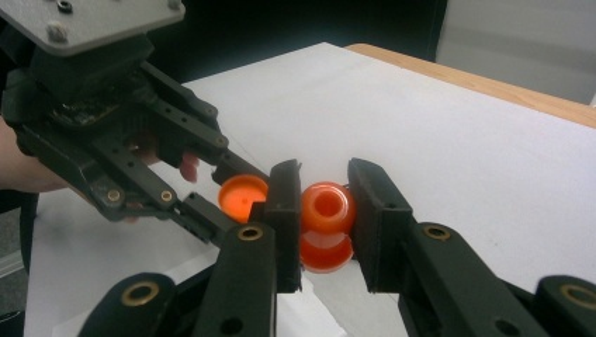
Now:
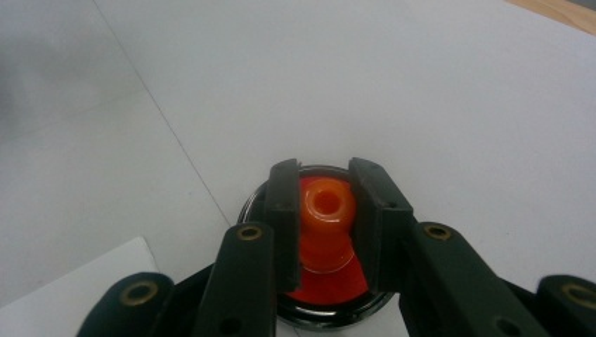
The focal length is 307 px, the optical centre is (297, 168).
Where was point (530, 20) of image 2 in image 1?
[487, 101]
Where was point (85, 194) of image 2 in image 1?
hidden
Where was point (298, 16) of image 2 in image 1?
[334, 107]
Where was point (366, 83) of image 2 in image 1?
[382, 144]
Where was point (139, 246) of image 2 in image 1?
hidden
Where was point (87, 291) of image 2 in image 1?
hidden
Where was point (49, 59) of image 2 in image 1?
hidden
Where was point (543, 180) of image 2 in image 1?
[494, 190]
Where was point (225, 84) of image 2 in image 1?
[295, 149]
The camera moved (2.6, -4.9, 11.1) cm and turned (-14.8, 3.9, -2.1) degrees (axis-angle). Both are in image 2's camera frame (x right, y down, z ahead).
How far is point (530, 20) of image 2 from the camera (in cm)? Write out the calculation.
Match in image 1: (487, 101)
Lens distortion: small
Without the rotation = (487, 101) rotated by (14.8, -3.9, 2.1) degrees = (479, 23)
Parallax in x = 479 - 530 = -51 px
Pixels from centre = 479 - 297 = 182 px
Depth = (focal length * move right - pixels from centre * move ahead) / parallax = (307 * 2.6 - 182 * 11.1) / (-51) = (798.2 - 2020.2) / (-51) = -1222 / (-51) = 24.0 cm
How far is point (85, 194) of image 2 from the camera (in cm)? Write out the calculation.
Match in image 1: hidden, so can't triangulate
Estimated depth ≈ 14.9 cm
